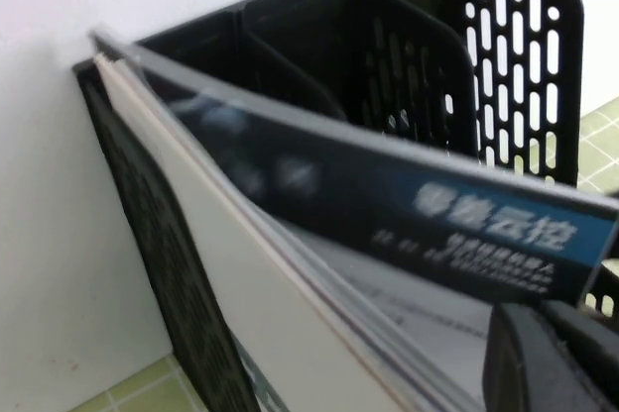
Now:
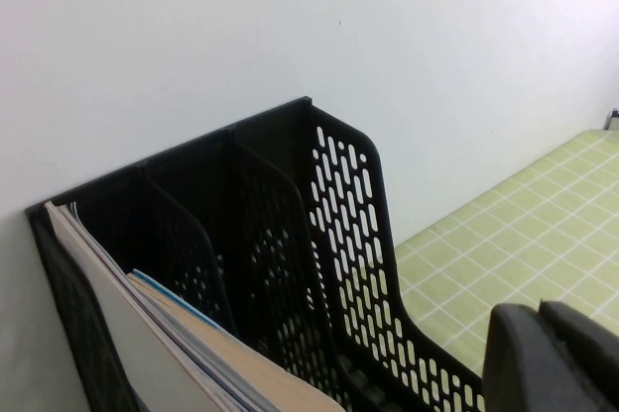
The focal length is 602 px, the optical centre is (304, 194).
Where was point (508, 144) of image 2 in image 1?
out of view
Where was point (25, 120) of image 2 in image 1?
out of view
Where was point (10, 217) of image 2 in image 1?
[52, 72]
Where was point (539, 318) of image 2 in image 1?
on the gripper
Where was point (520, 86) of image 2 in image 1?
out of view
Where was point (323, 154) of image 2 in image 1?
[484, 10]
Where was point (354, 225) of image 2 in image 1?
[516, 113]
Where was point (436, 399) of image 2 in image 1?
hidden
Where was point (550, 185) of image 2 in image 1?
out of view
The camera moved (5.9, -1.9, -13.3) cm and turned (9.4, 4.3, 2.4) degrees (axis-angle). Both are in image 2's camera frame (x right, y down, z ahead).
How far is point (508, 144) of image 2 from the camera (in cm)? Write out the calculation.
Match in image 1: out of view, so can't triangulate
Depth by eye ≈ 84.5 cm
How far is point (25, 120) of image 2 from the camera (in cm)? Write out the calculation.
Match in image 1: out of view, so can't triangulate
Depth by eye ≈ 38.1 cm
